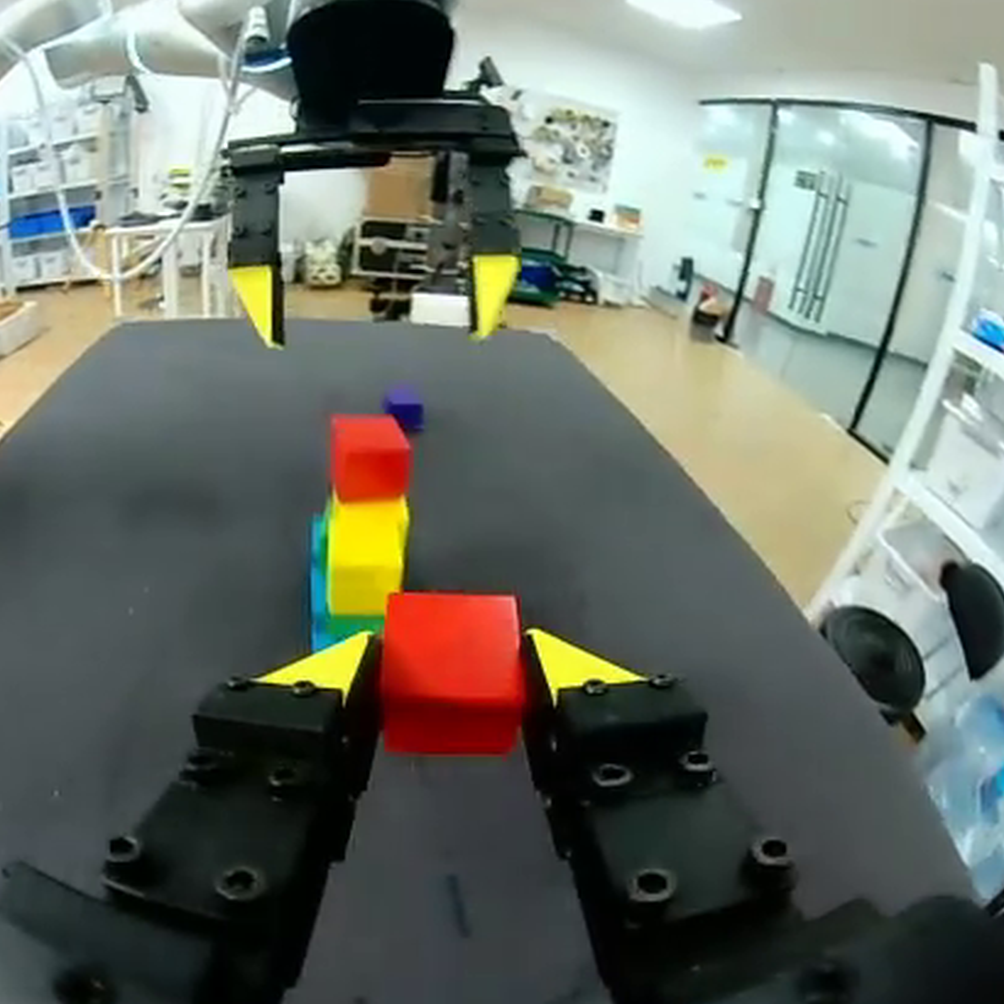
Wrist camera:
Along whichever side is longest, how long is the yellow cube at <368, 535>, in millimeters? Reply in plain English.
around 50 mm
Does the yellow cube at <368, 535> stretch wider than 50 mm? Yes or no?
No.
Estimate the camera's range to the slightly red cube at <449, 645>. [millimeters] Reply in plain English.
It's 105 mm away.
